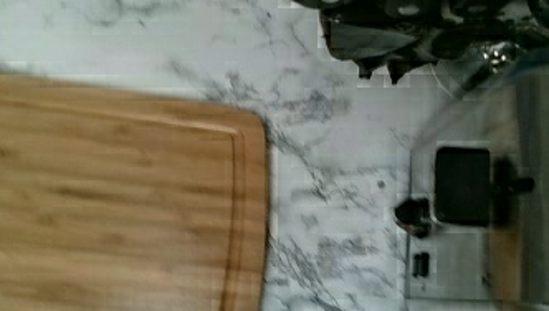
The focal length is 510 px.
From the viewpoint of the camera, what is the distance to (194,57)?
420 mm

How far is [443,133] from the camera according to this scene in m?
0.326

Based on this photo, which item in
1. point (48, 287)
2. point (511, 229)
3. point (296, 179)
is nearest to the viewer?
point (511, 229)

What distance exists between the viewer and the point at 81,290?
1.155 feet

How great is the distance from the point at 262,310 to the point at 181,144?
13.6 cm

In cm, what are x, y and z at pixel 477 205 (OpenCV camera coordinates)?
(9.5, 2.4, 23.7)

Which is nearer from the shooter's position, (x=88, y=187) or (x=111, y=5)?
(x=88, y=187)

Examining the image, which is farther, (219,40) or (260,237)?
(219,40)

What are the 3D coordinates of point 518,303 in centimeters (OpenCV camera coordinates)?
(11.2, 6.8, 23.0)

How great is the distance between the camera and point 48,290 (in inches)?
13.82

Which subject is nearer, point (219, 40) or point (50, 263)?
point (50, 263)

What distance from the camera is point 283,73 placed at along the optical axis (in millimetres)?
419

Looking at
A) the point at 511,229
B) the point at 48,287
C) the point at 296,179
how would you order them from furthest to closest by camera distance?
the point at 296,179, the point at 48,287, the point at 511,229

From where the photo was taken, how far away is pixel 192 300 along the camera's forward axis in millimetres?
355

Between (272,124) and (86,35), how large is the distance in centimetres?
16.7

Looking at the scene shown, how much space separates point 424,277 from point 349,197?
9.6 centimetres

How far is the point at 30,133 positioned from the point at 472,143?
30.3 cm

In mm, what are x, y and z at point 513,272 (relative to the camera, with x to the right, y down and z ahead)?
(111, 54, 235)

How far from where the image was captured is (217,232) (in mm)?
367

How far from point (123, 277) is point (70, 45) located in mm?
192

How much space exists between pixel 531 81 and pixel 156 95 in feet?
0.856

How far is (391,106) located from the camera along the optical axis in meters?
0.418

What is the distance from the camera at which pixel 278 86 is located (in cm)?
41.6
